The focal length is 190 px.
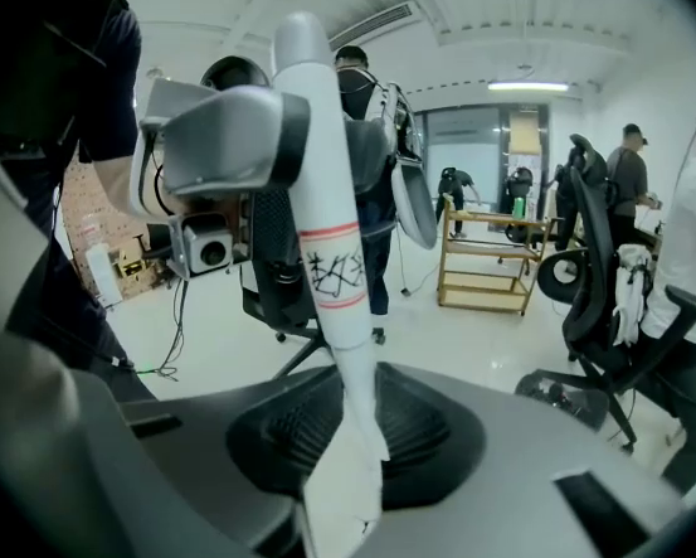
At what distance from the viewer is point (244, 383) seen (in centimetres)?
90.9

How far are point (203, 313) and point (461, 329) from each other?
213.9cm

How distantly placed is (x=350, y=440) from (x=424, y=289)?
1.258 metres

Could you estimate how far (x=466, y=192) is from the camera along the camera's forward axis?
3.218 meters

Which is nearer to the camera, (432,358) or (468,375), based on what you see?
(468,375)

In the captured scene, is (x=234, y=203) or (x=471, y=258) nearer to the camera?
(x=234, y=203)

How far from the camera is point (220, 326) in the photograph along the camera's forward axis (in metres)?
1.371

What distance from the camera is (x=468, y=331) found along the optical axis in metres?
1.051

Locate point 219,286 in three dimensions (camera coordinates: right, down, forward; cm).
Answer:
(-150.9, 10.2, 202.0)

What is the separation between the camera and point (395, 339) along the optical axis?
110.4 cm

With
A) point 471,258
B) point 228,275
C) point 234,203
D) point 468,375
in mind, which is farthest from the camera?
point 228,275

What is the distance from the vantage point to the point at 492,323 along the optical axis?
107.2cm

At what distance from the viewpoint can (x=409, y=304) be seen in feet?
4.599

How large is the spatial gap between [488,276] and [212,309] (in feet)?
8.077

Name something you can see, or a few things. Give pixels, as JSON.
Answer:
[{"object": "white handle", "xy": [325, 239]}]

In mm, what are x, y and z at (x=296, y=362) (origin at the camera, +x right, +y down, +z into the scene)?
(-257, 412, 895)

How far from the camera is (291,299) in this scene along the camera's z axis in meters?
0.589

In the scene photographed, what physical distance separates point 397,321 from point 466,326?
46.4cm
